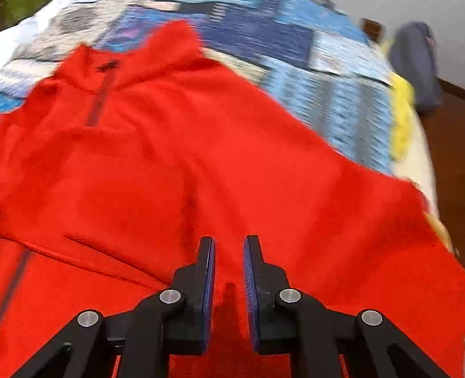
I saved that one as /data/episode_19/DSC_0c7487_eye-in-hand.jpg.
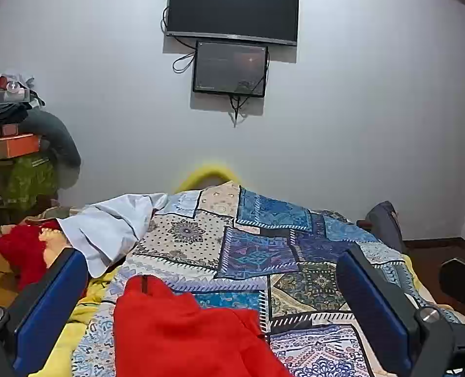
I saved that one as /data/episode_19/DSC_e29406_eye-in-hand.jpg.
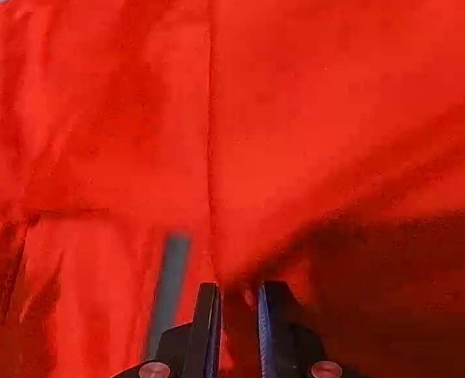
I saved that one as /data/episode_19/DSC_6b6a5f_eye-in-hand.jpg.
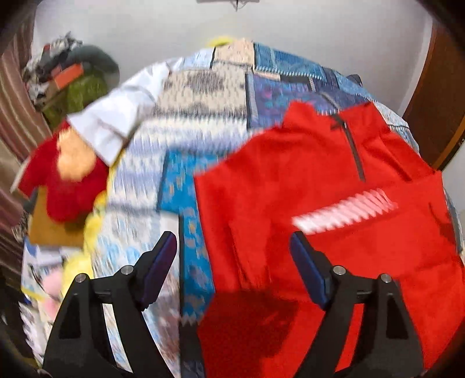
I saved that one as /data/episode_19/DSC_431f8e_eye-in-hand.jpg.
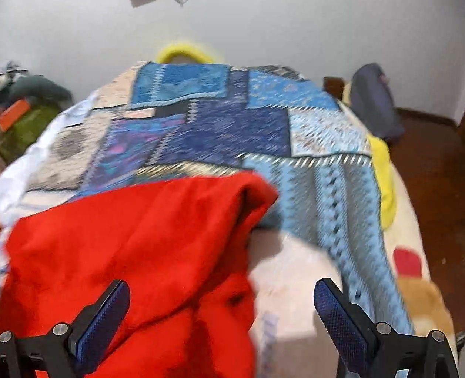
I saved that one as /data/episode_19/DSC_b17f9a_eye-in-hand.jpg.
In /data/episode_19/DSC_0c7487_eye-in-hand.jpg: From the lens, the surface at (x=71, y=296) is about 173 millimeters away.
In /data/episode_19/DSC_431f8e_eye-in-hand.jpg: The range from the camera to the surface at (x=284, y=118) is 279 millimeters.
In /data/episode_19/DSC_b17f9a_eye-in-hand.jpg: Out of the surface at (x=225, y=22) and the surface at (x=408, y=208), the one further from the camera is the surface at (x=225, y=22).
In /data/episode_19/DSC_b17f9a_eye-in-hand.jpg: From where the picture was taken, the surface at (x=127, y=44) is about 1074 millimeters away.
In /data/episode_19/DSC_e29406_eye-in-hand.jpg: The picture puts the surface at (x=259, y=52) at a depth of 1552 millimeters.
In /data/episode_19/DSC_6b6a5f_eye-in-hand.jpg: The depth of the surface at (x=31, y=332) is 190 millimeters.
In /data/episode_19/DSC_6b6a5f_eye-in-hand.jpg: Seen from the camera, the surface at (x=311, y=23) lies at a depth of 138 millimeters.
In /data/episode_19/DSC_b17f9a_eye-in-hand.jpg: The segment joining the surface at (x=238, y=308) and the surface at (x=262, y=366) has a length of 60 millimeters.
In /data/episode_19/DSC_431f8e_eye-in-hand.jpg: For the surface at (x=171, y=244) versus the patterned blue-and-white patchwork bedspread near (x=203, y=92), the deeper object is the patterned blue-and-white patchwork bedspread near (x=203, y=92).
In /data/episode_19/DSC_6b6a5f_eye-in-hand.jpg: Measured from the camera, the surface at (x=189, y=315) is 143 millimeters away.
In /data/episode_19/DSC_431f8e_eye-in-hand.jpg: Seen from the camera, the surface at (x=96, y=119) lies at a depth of 321 millimeters.
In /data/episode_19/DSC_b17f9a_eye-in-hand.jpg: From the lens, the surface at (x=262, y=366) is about 151 millimeters away.
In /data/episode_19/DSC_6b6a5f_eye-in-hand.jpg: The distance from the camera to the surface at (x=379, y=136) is 121 millimeters.
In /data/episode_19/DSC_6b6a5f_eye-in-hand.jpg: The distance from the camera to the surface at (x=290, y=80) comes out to 142 millimeters.
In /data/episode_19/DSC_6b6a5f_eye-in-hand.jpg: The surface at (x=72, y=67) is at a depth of 269 millimeters.
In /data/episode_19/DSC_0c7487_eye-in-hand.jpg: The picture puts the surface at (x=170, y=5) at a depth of 495 millimeters.
